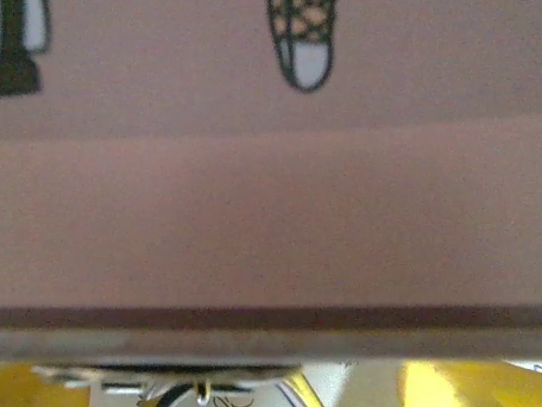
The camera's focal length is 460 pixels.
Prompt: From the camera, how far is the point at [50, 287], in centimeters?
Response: 3.3 cm

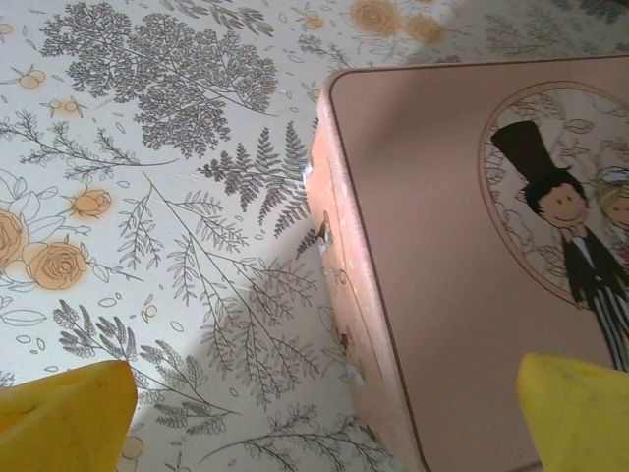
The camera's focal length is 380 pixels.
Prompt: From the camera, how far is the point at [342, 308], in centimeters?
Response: 20.2 cm

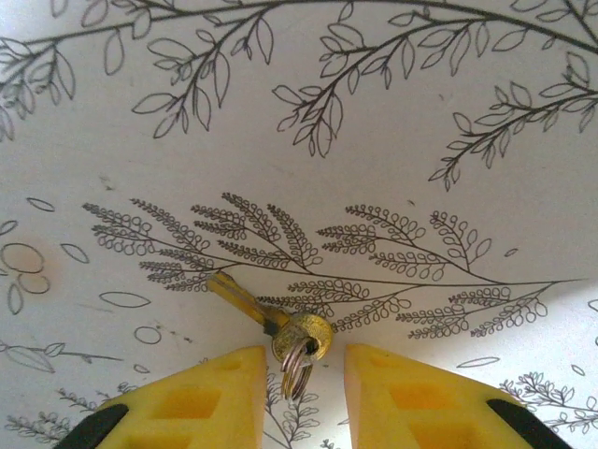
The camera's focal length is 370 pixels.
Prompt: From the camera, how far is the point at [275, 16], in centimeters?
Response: 6.1 cm

